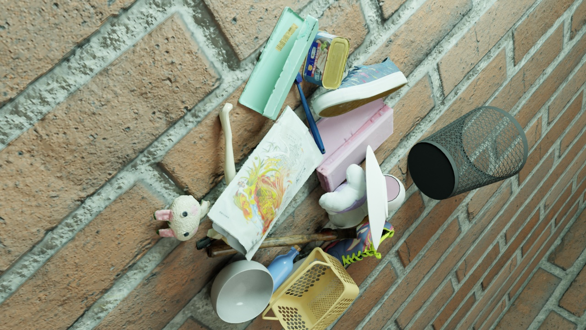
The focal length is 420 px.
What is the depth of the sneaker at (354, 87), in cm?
86.7
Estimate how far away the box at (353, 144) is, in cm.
93.5
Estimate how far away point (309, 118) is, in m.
0.819
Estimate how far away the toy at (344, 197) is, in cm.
95.4
